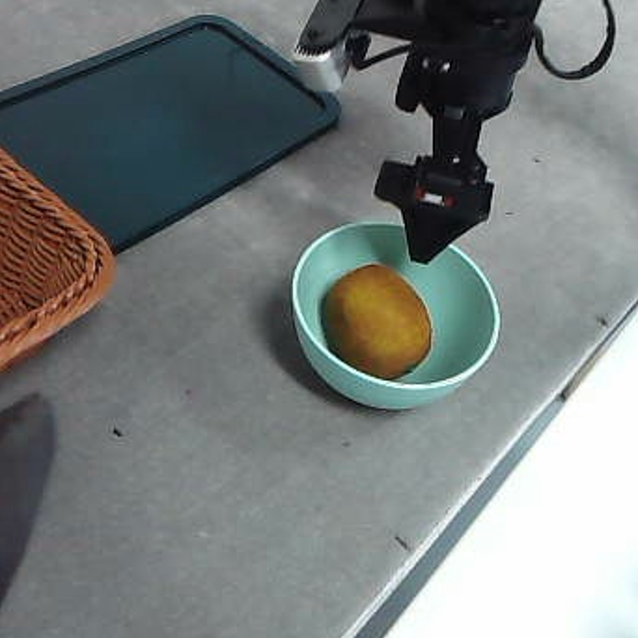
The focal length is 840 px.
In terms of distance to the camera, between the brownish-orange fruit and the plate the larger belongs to the plate.
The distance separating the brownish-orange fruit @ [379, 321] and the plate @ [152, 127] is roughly twenty-four centimetres.
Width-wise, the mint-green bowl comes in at twelve centimetres.
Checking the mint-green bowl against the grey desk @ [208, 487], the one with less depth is the grey desk.
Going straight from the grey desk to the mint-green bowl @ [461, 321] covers seventeen centimetres.
